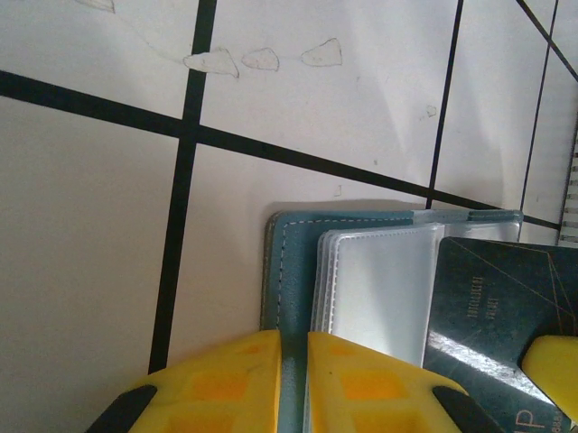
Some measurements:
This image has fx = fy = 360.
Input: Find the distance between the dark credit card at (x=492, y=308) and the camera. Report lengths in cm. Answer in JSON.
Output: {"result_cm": 12.6}
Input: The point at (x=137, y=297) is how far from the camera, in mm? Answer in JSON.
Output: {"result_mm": 73}
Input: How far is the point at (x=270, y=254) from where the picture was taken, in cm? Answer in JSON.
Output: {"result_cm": 9.1}
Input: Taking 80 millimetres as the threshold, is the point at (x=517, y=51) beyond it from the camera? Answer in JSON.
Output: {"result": true}
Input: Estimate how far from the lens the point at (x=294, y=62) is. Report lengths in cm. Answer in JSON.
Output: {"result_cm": 9.1}
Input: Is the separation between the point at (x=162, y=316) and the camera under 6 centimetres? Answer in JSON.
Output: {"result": false}
